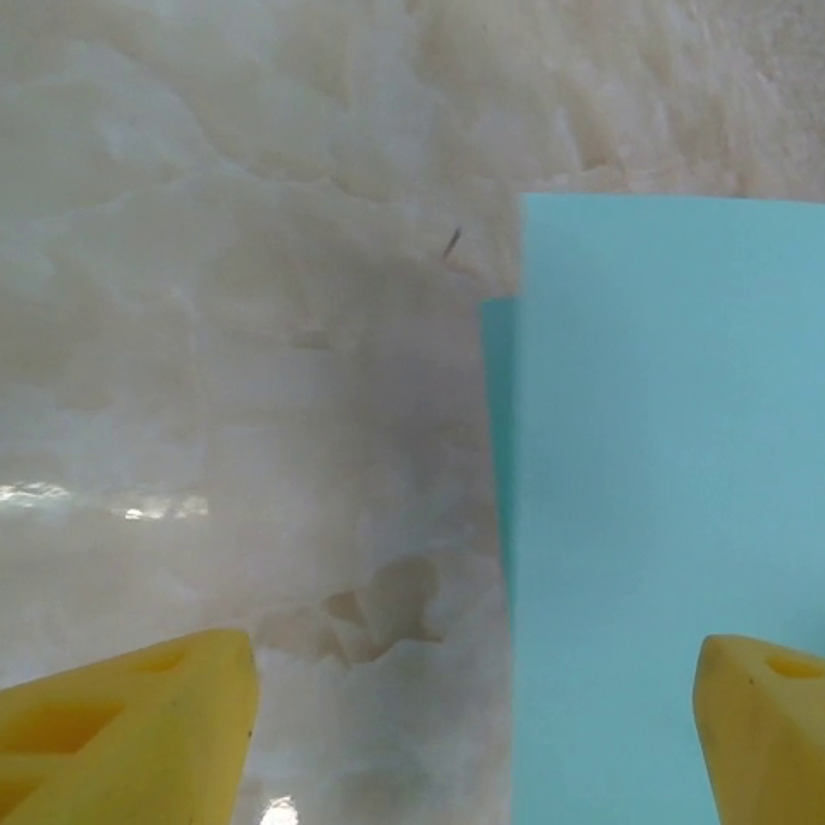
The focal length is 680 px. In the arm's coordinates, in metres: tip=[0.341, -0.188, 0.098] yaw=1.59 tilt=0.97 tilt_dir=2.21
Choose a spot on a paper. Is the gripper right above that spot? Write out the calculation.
Paper: at (714, 446)
Going straight down, the gripper lands at: (181, 583)
Gap right in the picture ≈ 0.068 m
Gap up in the picture ≈ 0.031 m
Picture right, in the arm's axes = (cos(yaw), sin(yaw)) = (cos(1.59), sin(1.59)) = (-0.019, 1.000)
Picture up, in the arm's axes = (-sin(yaw), cos(yaw)) = (-1.000, -0.019)
Move = gap right * picture right + gap up * picture up = 0.068 * (-0.019, 1.000) + 0.031 * (-1.000, -0.019) = (-0.032, 0.067) m
Target = tip + move = (0.341, -0.188) + (-0.032, 0.067) = (0.309, -0.121) m
Length of the move = sqrt((-0.032)^2 + 0.067^2) = 0.074 m
Lined up (within 0.02 m)? 0.074 >= 0.02, so no
